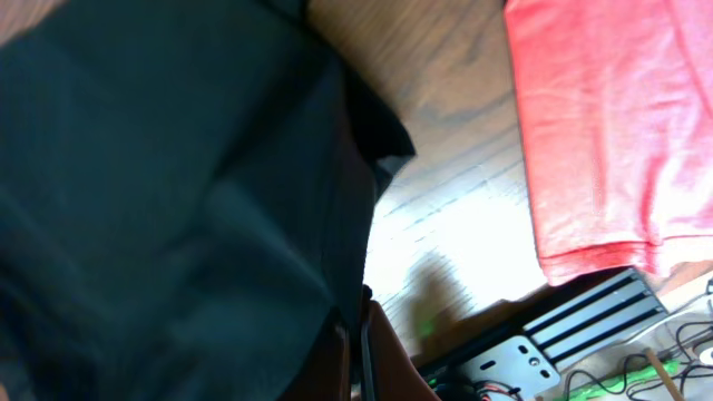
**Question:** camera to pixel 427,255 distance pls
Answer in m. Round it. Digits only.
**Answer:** 0.33

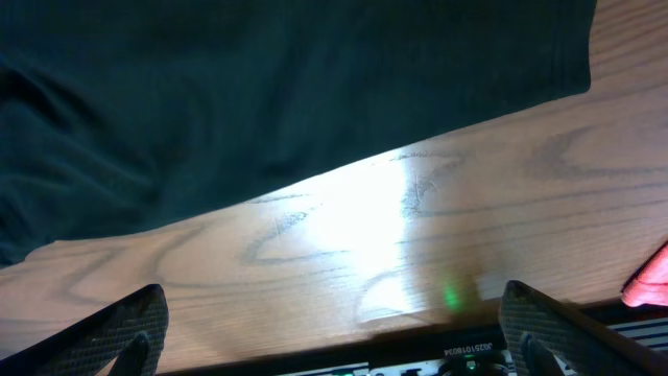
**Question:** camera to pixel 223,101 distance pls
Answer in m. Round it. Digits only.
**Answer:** 0.19

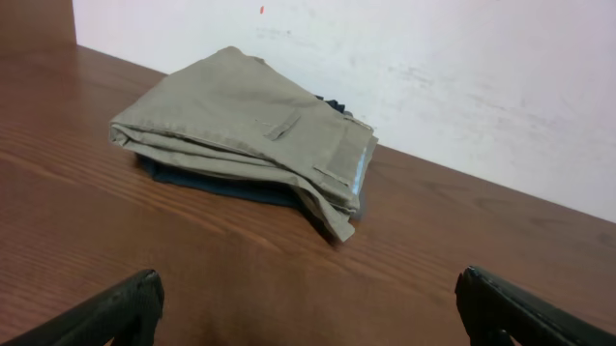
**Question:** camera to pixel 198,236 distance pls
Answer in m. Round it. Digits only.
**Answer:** 0.30

